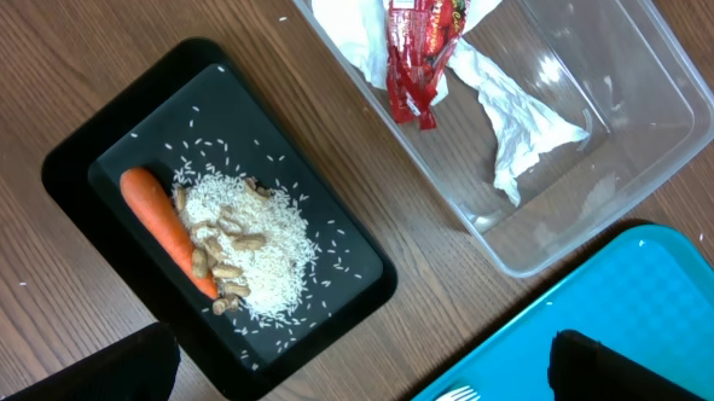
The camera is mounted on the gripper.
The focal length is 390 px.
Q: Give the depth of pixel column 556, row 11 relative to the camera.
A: The depth is 33 centimetres.
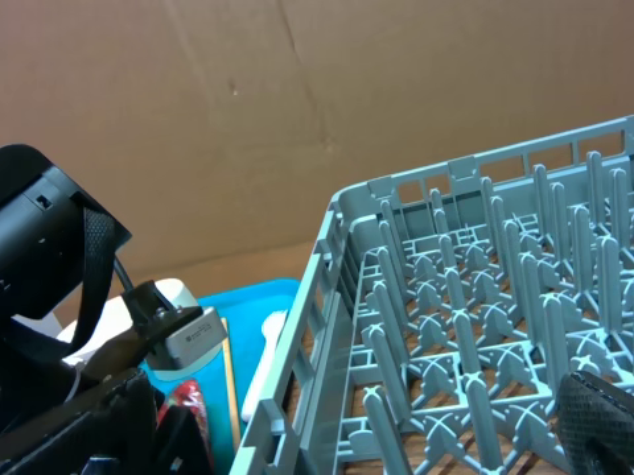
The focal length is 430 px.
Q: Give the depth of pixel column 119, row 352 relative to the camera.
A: The depth is 27 centimetres.
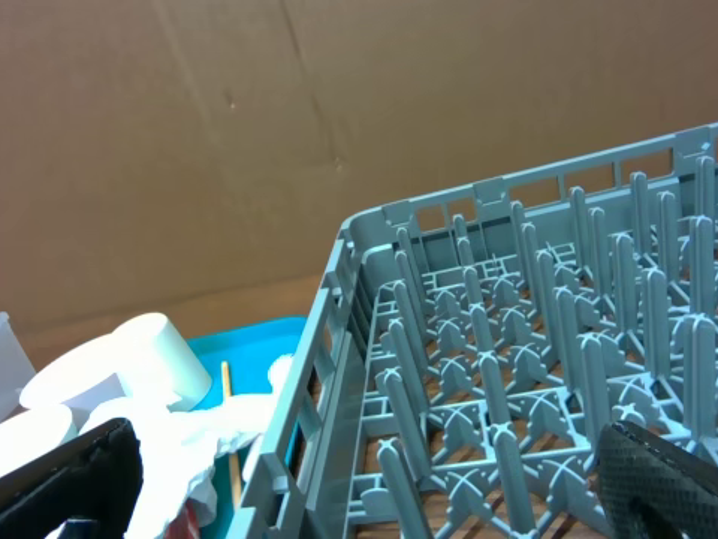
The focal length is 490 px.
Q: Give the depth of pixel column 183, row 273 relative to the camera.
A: The depth is 70 centimetres.
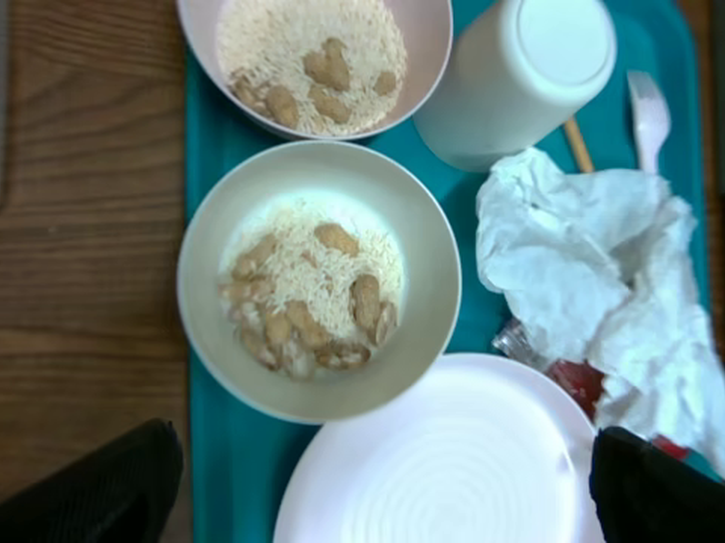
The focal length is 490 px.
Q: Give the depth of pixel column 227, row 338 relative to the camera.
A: The depth is 22 centimetres.
